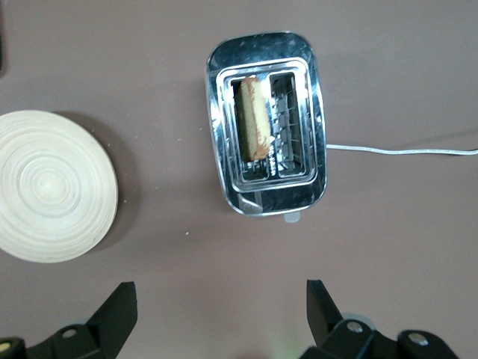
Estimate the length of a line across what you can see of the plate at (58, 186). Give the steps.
Physical size ≈ 30.0 cm
Edges: (59, 115), (59, 261)
Apparent size = 261 − 115 = 146 px
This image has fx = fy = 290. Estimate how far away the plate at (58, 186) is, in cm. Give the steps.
Distance = focal length × physical size / apparent size = 290 × 30.0 / 146 = 59.6 cm
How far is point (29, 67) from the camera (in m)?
0.560
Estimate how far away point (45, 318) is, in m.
0.650
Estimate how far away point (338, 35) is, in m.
0.541
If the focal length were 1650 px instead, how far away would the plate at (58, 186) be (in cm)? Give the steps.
Distance = focal length × physical size / apparent size = 1650 × 30.0 / 146 = 339.0 cm
